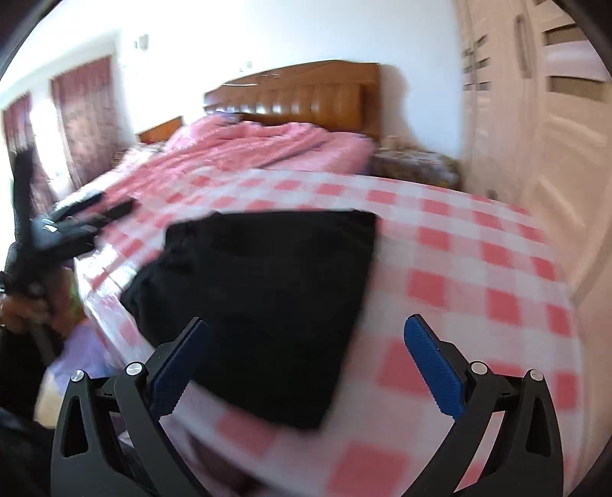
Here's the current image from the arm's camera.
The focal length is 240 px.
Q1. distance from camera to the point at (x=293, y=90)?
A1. It's roughly 1561 mm from the lens.

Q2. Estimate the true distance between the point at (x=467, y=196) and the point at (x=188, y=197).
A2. approx 756 mm

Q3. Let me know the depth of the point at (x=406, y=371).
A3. About 200 mm from the camera.

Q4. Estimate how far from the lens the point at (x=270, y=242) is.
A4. Looks like 289 mm.

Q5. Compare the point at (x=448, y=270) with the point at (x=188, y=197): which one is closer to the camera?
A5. The closer one is the point at (x=448, y=270).

